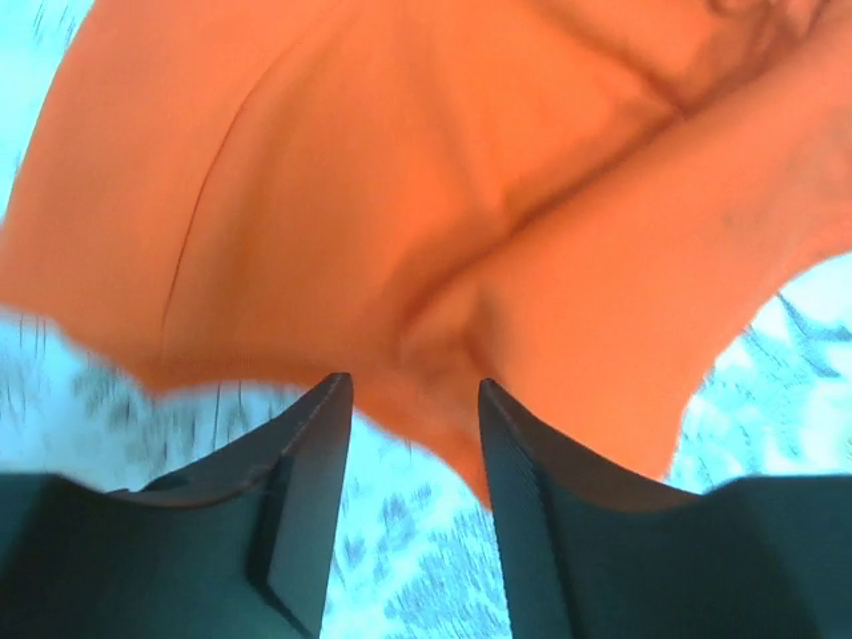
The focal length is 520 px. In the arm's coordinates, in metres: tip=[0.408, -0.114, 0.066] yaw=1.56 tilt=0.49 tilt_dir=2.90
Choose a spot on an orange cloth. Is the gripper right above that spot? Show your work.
Orange cloth: at (424, 199)
Where the gripper would land: (397, 325)
Error right in the image ≈ 0.010 m
Error up in the image ≈ 0.045 m
Image right, in the arm's axes = (cos(yaw), sin(yaw)) = (cos(1.56), sin(1.56)) = (0.011, 1.000)
Image up, in the arm's axes = (-sin(yaw), cos(yaw)) = (-1.000, 0.011)
Move = error right · image right + error up · image up = 0.010 · (0.011, 1.000) + 0.045 · (-1.000, 0.011) = (-0.045, 0.010) m
Goal = tip + move = (0.408, -0.114) + (-0.045, 0.010) = (0.363, -0.104) m
Length of the move = √((-0.045)² + 0.010²) = 0.046 m
Lined up (within 0.02 m)? 0.046 ≥ 0.02, so no
